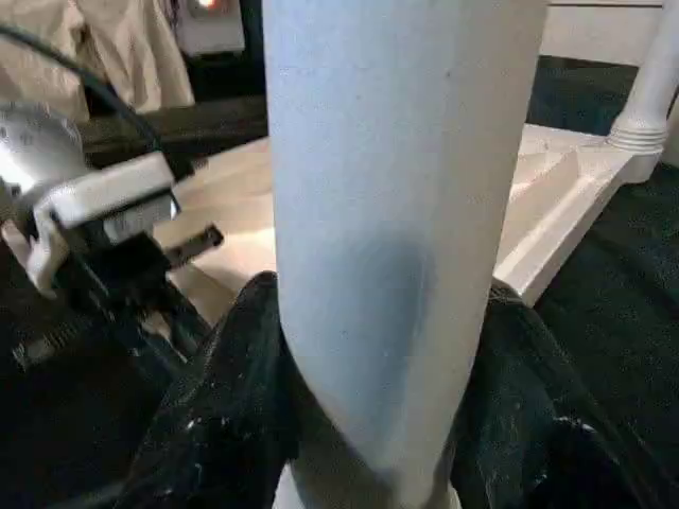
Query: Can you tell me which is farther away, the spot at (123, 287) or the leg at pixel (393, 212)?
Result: the spot at (123, 287)
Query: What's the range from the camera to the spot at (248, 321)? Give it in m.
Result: 0.077 m
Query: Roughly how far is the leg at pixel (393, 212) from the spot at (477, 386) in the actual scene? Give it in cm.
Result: 4.4 cm
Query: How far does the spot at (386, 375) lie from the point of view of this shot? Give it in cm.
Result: 7.0 cm
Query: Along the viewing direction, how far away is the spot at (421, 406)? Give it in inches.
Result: 2.9 in
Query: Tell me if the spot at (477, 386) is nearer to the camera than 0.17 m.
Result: yes
